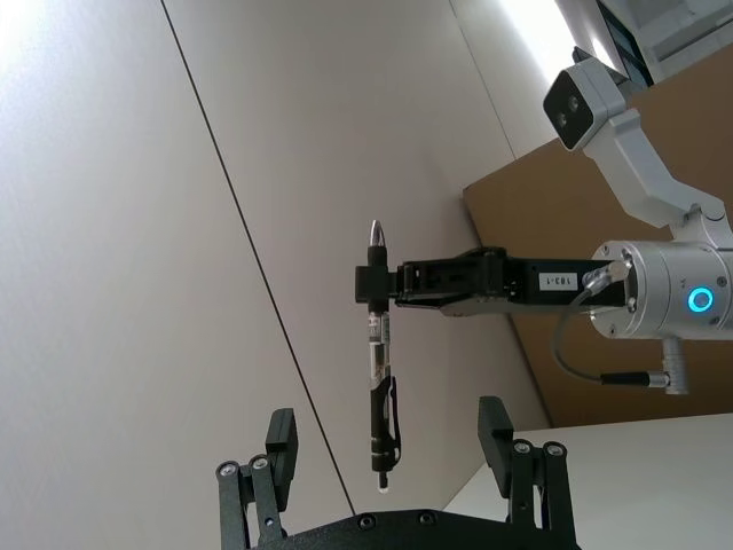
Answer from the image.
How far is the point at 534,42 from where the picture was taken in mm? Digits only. 1592
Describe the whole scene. A silver robot arm with a black gripper reaches in from the right and holds a pen, while the open black fingers of another gripper show at the bottom edge. Behind them are a large pale surface crossed by a thin dark line and a brown panel on the right. A glowing blue ring and a grey cable can be seen on the arm.
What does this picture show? It shows a robot arm holding a pen in front of another gripper's open fingers, against a pale background.
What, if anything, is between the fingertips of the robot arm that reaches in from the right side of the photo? A pen
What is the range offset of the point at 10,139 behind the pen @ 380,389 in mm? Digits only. 201
